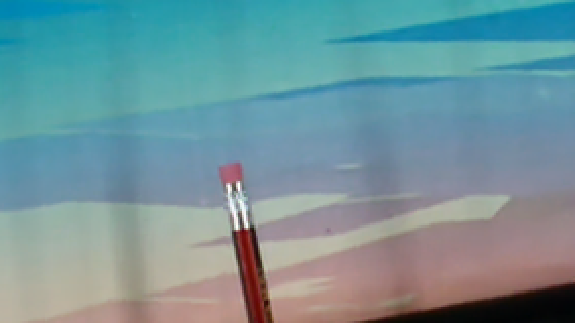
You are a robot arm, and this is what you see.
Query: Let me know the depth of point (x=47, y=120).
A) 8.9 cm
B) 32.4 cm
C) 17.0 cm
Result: B
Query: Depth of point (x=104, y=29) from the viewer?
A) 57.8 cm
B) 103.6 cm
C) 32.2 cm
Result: C
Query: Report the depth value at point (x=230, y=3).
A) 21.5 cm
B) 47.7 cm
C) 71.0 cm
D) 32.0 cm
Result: D
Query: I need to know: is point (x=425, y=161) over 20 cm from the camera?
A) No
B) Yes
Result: B
